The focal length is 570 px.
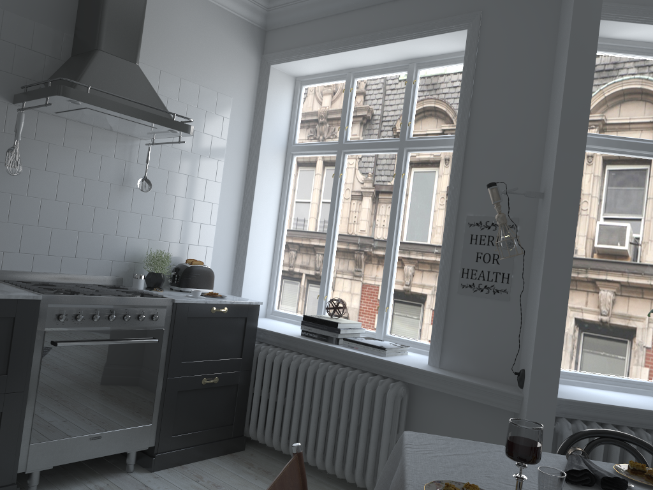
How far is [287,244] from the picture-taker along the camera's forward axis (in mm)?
4696

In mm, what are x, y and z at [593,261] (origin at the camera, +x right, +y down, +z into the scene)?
(1566, 99, 3318)

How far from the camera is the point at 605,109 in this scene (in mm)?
3340

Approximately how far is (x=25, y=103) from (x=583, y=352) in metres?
3.47

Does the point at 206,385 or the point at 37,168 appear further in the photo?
the point at 206,385

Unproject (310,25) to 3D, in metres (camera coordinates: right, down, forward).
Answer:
(-0.12, -1.66, 4.28)

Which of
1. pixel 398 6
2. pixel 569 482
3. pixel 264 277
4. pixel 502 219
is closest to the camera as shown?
pixel 569 482

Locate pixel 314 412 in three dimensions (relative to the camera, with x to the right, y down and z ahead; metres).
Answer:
(-0.08, 1.06, 3.57)

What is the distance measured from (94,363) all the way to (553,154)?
2.62 meters

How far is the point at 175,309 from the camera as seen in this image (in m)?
3.41

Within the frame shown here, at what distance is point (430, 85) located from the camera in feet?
13.0

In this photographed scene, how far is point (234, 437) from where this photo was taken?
3845 mm

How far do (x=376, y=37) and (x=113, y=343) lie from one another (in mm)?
2576

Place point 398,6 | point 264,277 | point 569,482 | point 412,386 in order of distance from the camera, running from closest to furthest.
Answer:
point 569,482 → point 412,386 → point 398,6 → point 264,277

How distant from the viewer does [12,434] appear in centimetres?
275

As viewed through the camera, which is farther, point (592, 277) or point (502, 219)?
point (592, 277)

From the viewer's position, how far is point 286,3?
170 inches

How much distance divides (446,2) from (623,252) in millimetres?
1854

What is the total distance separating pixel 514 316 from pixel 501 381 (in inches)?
14.2

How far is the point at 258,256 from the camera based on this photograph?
15.1 ft

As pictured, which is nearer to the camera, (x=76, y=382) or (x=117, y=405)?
(x=76, y=382)

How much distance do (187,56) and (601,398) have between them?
343 cm

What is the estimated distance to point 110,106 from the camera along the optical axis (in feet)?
10.00
